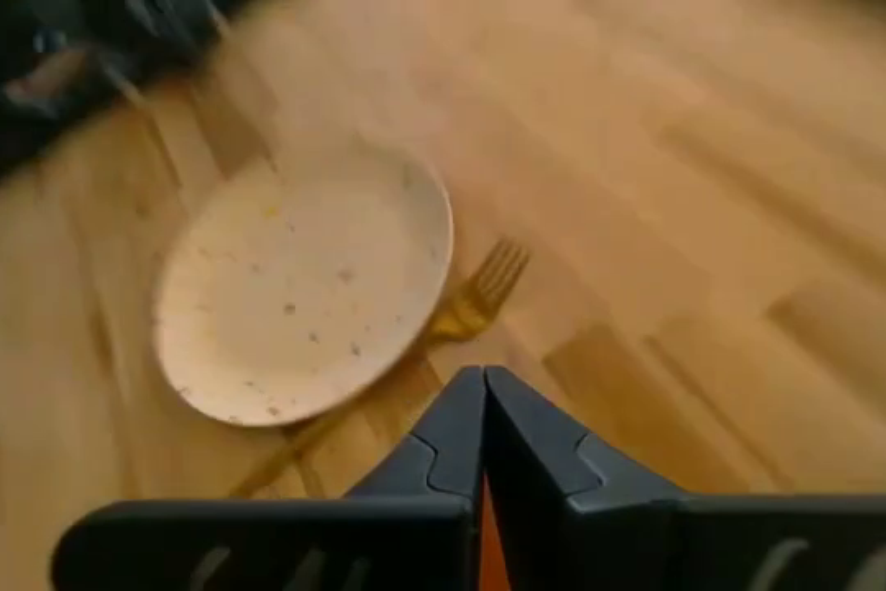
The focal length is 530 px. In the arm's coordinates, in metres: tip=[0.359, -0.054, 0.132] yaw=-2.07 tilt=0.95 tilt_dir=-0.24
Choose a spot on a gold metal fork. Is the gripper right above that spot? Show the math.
Gold metal fork: at (479, 294)
Spot straight below the gripper: (576, 507)
Gap right in the picture ≈ -0.038 m
Gap up in the picture ≈ 0.114 m
Picture right, in the arm's axes = (cos(yaw), sin(yaw)) = (cos(-2.07), sin(-2.07)) = (-0.479, -0.878)
Picture up, in the arm's axes = (-sin(yaw), cos(yaw)) = (0.878, -0.479)
Move = gap right · picture right + gap up · picture up = -0.038 · (-0.479, -0.878) + 0.114 · (0.878, -0.479) = (0.118, -0.021) m
Target = tip + move = (0.359, -0.054) + (0.118, -0.021) = (0.477, -0.075) m
Distance to move = √(0.118² + (-0.021)²) = 0.120 m
Lined up (within 0.02 m)? 0.120 ≥ 0.02, so no
